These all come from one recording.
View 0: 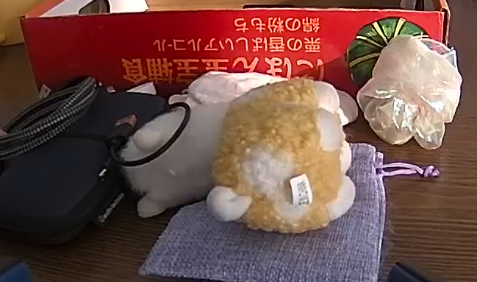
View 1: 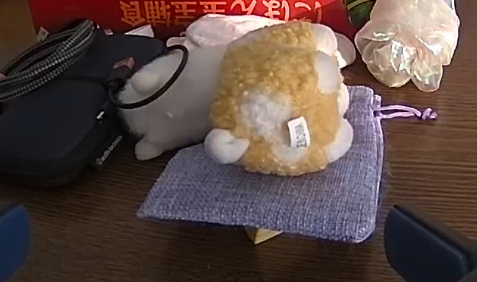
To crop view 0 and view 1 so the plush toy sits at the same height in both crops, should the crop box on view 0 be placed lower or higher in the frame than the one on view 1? lower
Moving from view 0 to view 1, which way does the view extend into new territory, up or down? down
